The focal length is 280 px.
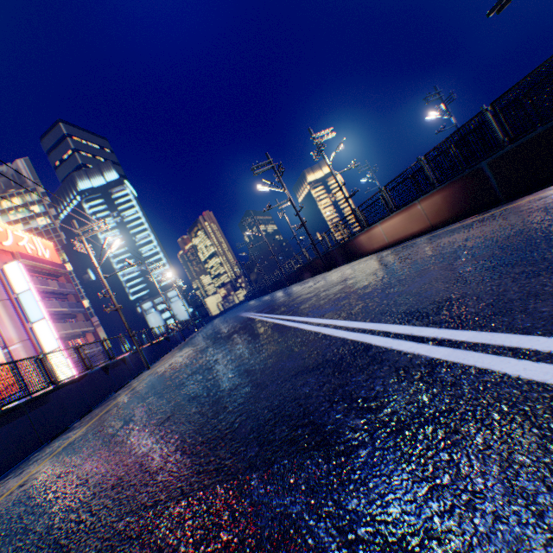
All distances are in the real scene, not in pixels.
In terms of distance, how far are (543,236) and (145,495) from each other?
16.4ft

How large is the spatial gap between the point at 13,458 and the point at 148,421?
511 cm

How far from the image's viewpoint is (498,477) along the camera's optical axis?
101cm

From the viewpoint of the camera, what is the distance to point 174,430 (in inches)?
131

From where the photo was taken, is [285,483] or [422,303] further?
[422,303]

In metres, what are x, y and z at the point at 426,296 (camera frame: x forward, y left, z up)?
(3.42, -1.85, -0.25)

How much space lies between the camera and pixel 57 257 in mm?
41406

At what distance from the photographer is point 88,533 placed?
207cm

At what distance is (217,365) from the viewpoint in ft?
20.0

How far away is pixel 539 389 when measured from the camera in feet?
4.23

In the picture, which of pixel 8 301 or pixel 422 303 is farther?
pixel 8 301

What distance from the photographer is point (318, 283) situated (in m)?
14.0

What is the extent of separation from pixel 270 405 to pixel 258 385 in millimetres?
753

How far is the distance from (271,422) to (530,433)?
1690mm

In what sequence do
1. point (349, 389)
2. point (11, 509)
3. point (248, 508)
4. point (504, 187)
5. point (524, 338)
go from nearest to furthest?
point (248, 508) → point (524, 338) → point (349, 389) → point (11, 509) → point (504, 187)

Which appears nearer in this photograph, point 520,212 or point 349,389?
point 349,389

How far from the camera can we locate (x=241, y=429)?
8.04 feet

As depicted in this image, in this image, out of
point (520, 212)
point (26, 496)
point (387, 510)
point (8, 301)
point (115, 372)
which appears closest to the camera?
point (387, 510)

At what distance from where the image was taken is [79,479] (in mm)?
3361

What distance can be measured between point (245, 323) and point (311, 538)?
12.0m

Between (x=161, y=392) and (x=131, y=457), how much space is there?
3.42 meters

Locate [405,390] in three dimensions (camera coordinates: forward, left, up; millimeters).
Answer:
(1792, -837, -742)

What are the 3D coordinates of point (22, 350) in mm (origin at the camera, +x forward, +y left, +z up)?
(26859, 24719, -7176)
